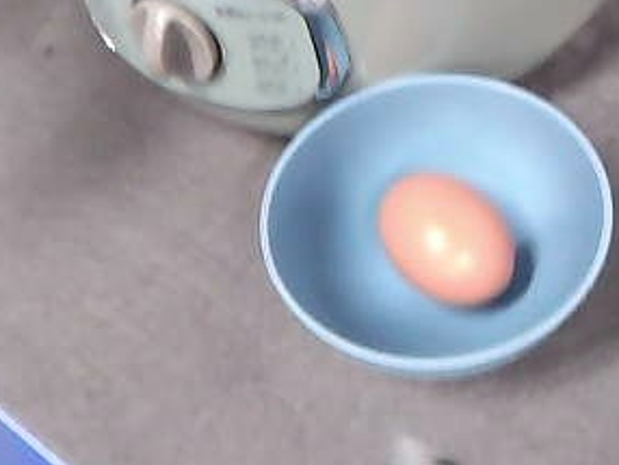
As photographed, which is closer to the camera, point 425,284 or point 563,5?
point 425,284

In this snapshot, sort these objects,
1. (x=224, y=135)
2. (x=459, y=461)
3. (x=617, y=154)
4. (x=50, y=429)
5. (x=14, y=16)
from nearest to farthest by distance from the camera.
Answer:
(x=459, y=461) → (x=50, y=429) → (x=617, y=154) → (x=224, y=135) → (x=14, y=16)

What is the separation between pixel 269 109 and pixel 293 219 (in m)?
0.045

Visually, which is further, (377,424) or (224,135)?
(224,135)

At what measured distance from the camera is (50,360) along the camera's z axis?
403mm

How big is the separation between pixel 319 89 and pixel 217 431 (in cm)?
13.8

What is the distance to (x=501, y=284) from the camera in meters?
0.366

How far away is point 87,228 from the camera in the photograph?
435 mm

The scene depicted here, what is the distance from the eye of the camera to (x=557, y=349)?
37.9 cm

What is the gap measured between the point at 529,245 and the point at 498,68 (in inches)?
2.82

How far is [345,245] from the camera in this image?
0.392m

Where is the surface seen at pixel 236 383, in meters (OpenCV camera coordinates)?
(-0.029, 0.061, 0.388)

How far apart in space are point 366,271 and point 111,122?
0.506ft

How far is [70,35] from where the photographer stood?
0.495m

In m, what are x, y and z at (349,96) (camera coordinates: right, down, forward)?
(0.015, -0.052, 0.384)

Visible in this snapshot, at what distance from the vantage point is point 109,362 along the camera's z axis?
39.9 centimetres

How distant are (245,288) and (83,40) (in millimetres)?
171

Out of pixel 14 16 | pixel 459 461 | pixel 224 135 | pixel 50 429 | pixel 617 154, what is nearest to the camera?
pixel 459 461

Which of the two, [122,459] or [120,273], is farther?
[120,273]

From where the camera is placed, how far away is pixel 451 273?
361 millimetres

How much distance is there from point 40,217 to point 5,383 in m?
0.083

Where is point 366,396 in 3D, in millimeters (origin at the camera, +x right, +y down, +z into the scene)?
(22, 64, 378)

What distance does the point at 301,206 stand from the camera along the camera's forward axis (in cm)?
38.1
